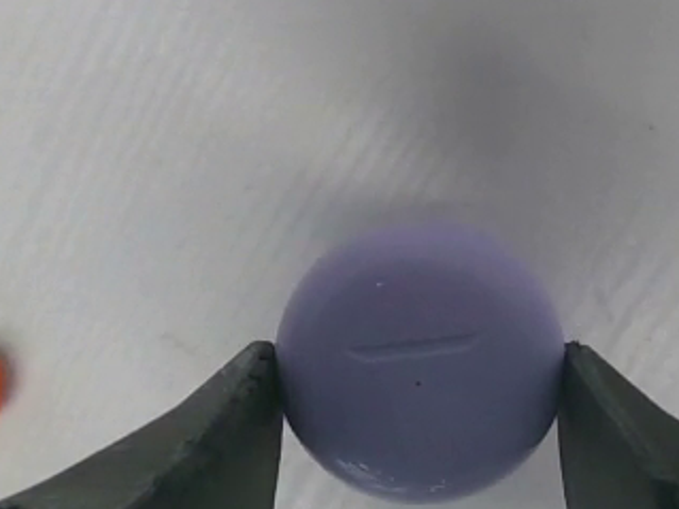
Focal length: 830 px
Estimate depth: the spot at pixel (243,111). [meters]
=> 0.176 m or so.
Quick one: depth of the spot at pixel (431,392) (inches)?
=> I'd estimate 5.2 in.
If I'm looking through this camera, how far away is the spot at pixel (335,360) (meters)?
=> Roughly 0.135 m from the viewpoint.
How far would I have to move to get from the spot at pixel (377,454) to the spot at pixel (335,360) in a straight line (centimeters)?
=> Roughly 1.7 cm in a straight line.
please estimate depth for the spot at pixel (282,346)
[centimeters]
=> Depth: 14.1 cm.
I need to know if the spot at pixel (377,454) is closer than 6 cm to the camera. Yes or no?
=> no
